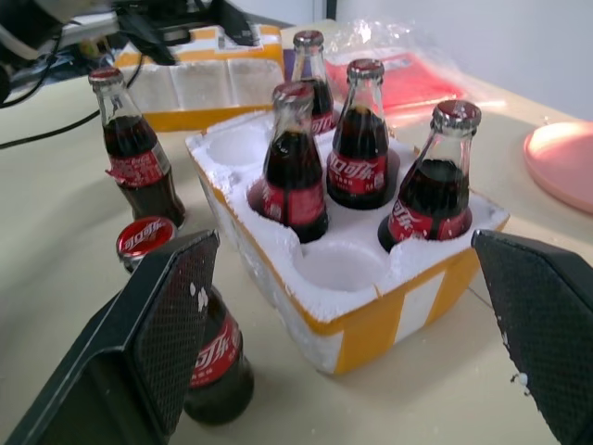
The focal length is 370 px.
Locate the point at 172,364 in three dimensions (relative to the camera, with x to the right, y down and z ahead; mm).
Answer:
(-23, 27, 69)

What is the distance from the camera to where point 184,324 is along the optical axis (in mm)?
76

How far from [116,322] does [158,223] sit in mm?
132

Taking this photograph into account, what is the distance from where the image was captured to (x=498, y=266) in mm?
90

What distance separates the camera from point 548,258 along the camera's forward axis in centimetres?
7.3

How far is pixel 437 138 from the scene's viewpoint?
229mm

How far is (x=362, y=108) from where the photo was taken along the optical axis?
28.6 centimetres

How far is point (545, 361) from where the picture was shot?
72mm

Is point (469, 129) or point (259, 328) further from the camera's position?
point (259, 328)

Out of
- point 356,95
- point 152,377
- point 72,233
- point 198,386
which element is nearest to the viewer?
point 152,377

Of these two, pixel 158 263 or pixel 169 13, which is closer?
pixel 158 263

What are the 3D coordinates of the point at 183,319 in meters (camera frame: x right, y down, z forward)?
(-0.023, 0.020, 0.076)

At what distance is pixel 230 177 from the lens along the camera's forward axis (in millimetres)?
316

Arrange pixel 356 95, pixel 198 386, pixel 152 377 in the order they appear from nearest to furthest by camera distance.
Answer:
pixel 152 377 → pixel 198 386 → pixel 356 95

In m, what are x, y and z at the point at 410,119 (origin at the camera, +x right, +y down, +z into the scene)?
(0.179, -0.158, 0.554)

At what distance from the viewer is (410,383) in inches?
10.77

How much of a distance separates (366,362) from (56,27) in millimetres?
397

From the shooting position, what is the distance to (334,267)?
0.263 m

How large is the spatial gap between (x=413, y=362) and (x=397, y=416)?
4.4 cm

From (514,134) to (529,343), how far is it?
530 millimetres

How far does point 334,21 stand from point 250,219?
87.9 cm

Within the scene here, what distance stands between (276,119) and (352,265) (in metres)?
0.118

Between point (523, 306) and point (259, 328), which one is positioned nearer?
point (523, 306)
